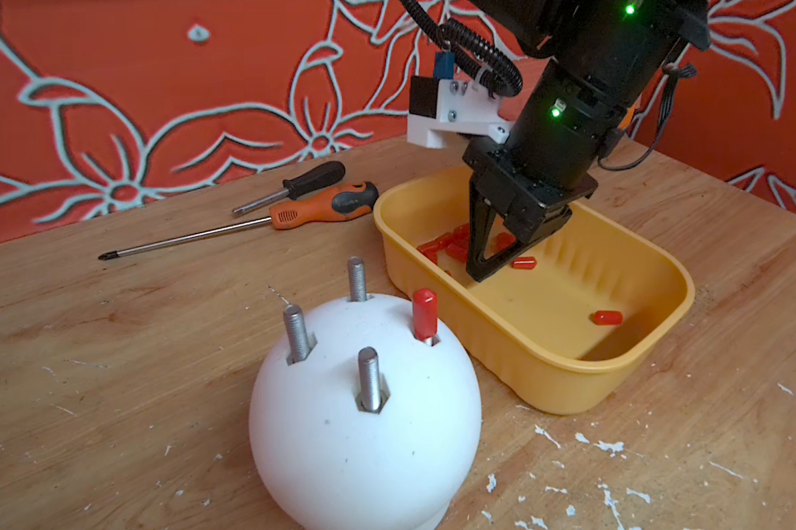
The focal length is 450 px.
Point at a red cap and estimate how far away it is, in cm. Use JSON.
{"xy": [421, 302], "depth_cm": 19.8}
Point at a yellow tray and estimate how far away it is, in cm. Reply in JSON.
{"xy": [520, 338], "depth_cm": 28.3}
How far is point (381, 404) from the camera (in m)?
0.189
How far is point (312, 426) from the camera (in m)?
0.185
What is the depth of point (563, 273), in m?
0.430
